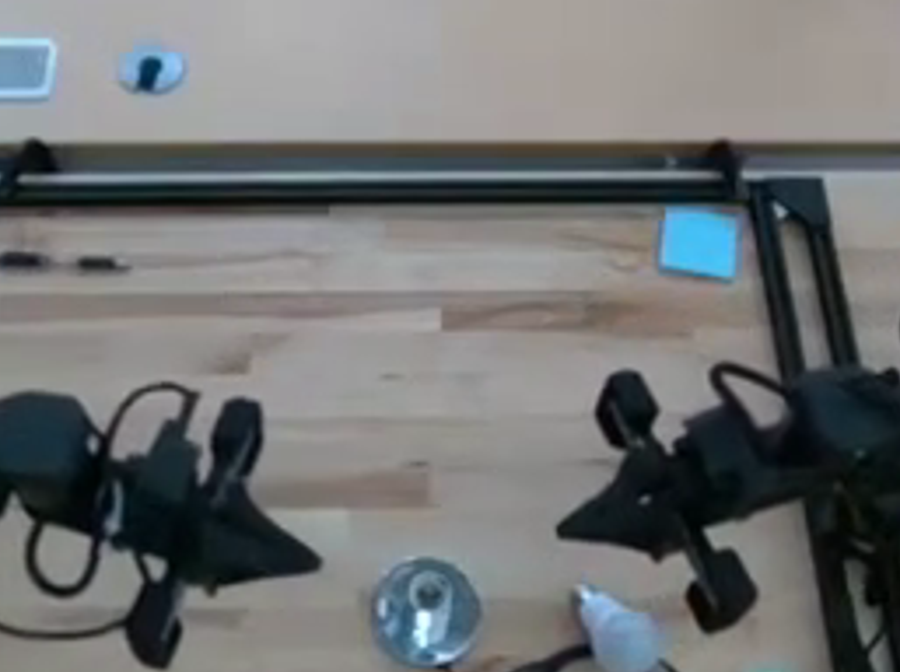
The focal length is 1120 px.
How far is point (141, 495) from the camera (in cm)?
69.0
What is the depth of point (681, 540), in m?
0.759
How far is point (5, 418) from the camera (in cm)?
69.4
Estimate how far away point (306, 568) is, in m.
0.740
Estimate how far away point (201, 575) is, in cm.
72.7
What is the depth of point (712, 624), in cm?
74.3
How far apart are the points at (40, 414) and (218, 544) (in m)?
0.142
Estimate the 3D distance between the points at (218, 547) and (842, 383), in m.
0.416
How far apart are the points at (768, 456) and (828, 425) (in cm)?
7.2
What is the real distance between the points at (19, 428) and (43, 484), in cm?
3.8
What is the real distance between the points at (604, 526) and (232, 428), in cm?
26.3
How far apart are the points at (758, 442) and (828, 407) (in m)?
0.077
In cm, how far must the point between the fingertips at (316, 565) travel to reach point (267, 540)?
3.7
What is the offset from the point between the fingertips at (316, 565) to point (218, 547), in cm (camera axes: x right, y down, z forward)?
-6.4, -1.5, -1.9
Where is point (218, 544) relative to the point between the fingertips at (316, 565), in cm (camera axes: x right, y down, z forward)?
-6.4, -1.7, -1.8
